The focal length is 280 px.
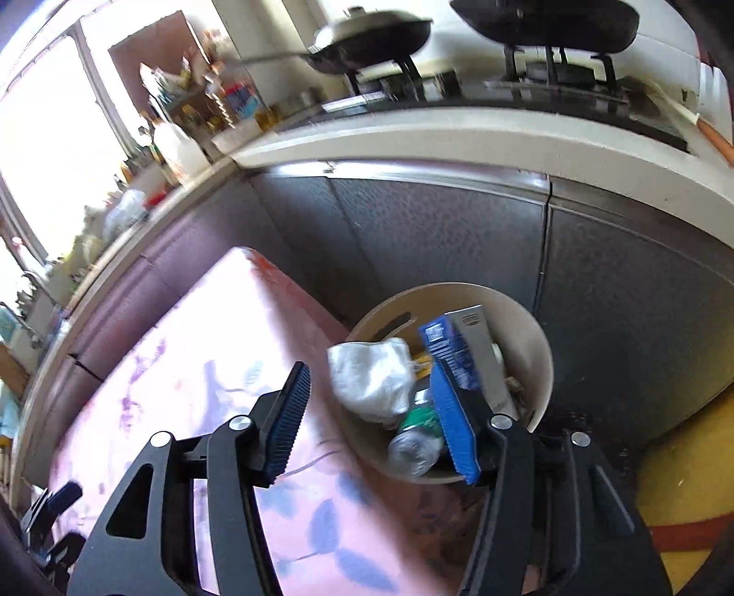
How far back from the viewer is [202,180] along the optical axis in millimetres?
625

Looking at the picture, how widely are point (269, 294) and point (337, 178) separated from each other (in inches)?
9.54

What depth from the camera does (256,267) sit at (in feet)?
1.331

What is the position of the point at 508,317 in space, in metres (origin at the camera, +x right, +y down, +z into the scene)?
(0.149, 0.018, 0.280)

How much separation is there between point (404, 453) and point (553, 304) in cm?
27.2

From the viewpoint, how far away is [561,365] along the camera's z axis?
1.253ft

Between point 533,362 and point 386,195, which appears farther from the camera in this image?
point 386,195

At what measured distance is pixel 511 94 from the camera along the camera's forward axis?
259 millimetres

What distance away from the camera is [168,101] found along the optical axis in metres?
0.654

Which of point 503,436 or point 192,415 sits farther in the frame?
point 192,415

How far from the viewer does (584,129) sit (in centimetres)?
16.6

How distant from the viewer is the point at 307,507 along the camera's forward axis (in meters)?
0.172

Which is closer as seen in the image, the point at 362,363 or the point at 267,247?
the point at 362,363

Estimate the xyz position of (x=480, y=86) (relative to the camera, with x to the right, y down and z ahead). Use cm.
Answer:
(16.8, -32.6, 31.4)

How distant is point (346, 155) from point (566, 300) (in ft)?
1.201

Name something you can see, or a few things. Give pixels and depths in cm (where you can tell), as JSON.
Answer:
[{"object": "round beige trash bin", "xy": [536, 348], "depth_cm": 23.9}, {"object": "blue carton", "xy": [447, 353]}, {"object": "green label", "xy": [420, 419], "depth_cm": 23.4}, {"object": "crumpled white tissue", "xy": [371, 375], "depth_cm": 27.9}]

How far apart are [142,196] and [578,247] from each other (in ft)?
4.158

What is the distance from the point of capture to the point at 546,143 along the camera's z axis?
0.182 m
